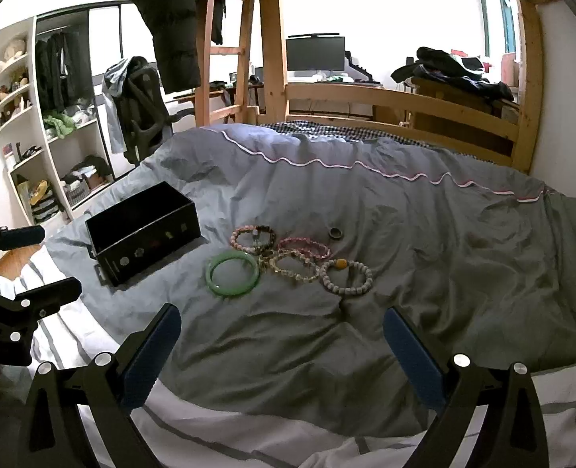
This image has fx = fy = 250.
Point (x=297, y=380) lies at roughly 19.5 centimeters from the camera.
The depth of the monitor at (x=315, y=54) exceeds that of point (x=285, y=269) by 130.1 centimeters.
How much farther point (x=431, y=98) is than point (x=244, y=345) from the camera: 46.1 centimeters.
Judging by eye, point (x=173, y=91) is 59.0 centimeters from the camera.
Measured point to point, the monitor at (x=315, y=54) and point (x=297, y=380) are 216.9 centimeters apart.
Relative to the camera, point (x=200, y=37) sits at a depth of 59.8 centimeters.
Point (x=203, y=148) sits 51.3 centimeters from the camera.
The direct distance between point (x=431, y=98) and point (x=203, y=148) works out to 81.0 centimeters.
